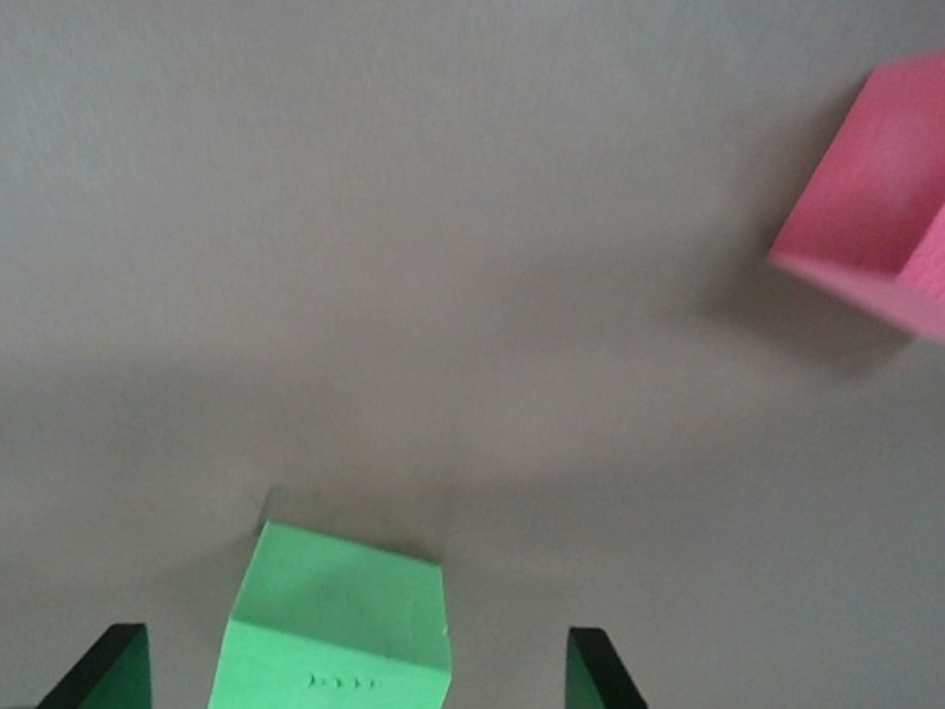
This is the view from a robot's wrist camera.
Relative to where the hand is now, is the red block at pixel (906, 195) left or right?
Right.
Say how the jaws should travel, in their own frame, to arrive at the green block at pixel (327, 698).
Left 1.0 cm, down 2.2 cm and forward 3.0 cm.
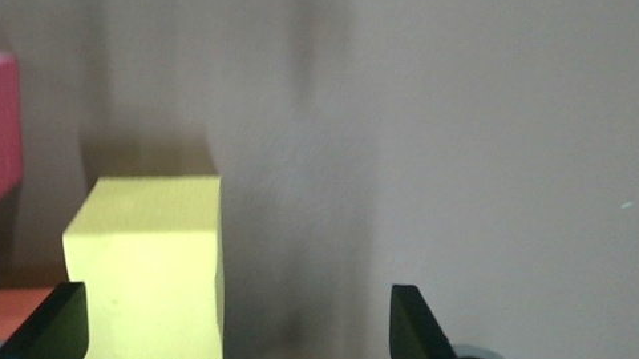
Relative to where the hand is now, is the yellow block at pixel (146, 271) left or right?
Left.
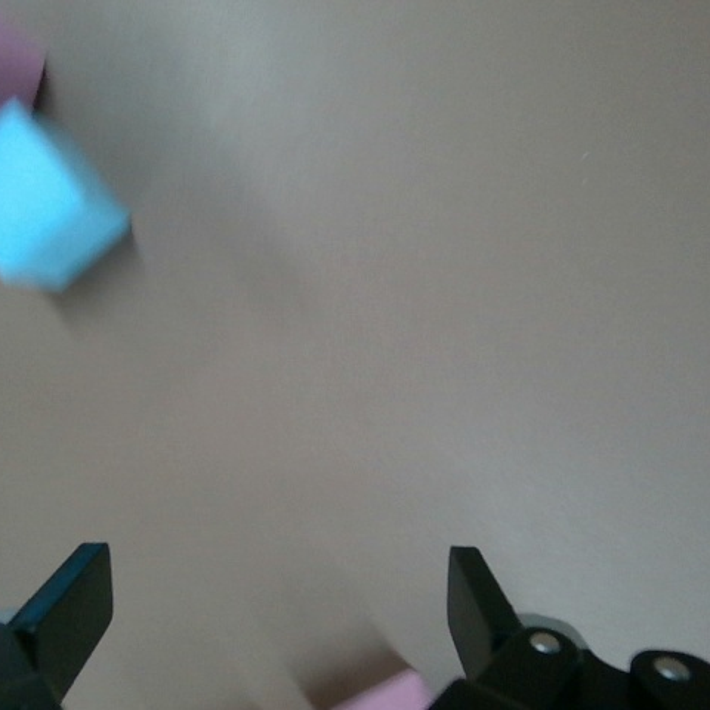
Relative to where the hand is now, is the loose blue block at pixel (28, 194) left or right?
Left.
